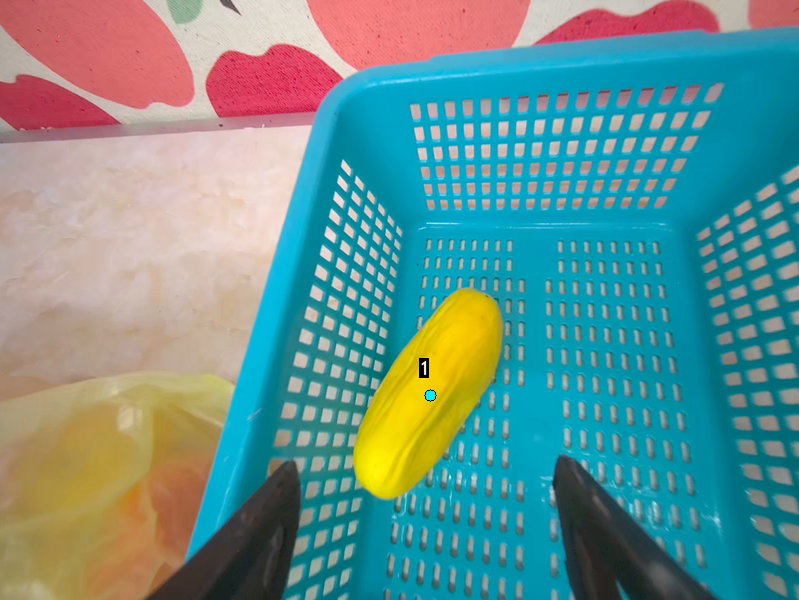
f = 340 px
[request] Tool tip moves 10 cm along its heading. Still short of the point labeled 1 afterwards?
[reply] No
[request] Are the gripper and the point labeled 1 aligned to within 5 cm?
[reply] Yes
